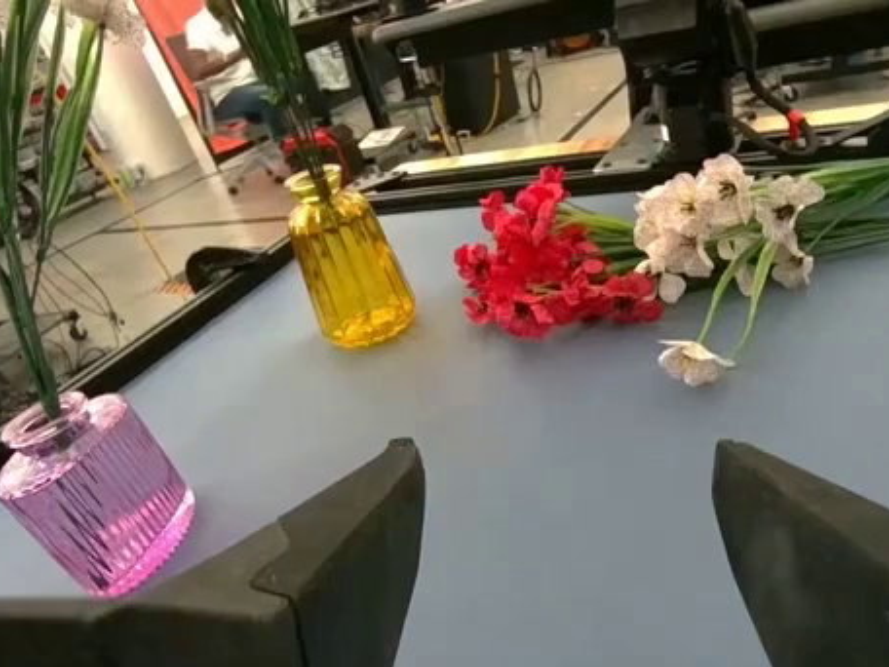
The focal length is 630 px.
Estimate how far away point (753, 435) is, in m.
0.265
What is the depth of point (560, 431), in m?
0.297
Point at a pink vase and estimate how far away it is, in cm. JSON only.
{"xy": [90, 486], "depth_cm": 26.5}
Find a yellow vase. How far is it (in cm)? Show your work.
Location: (349, 264)
Opposite edges: (302, 271), (387, 242)
Size in pixels = sqrt((387 - 302)^2 + (271 - 242)^2) = 90 px
True size ≈ 5.6 cm
Distance from the camera = focal length * true size / size in pixels = 630 * 5.6 / 90 = 39.2 cm
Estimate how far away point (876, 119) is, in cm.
44.9
